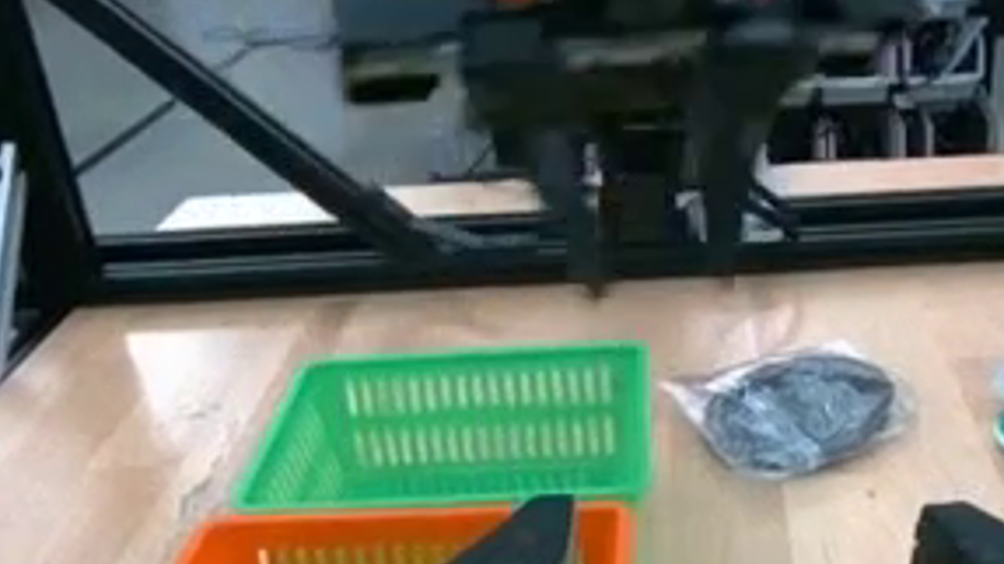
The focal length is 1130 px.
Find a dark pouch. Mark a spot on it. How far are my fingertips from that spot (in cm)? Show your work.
Where the fingertips would meet: pixel (738, 545), depth: about 10.9 cm
Dark pouch: pixel (795, 415), depth: about 51.8 cm
Forward = object depth - fingertip depth = 51.8 - 10.9 = 40.9 cm
Right of the fingertips: about 6.6 cm
Down from the fingertips: about 1.0 cm
Straight-line distance = sqrt(forward^2 + right^2 + down^2) = sqrt(40.9^2 + 6.6^2 + 1.0^2) = 41.4 cm
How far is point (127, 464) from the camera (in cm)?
53.7
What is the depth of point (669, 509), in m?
0.476
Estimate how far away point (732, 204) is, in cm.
36.4
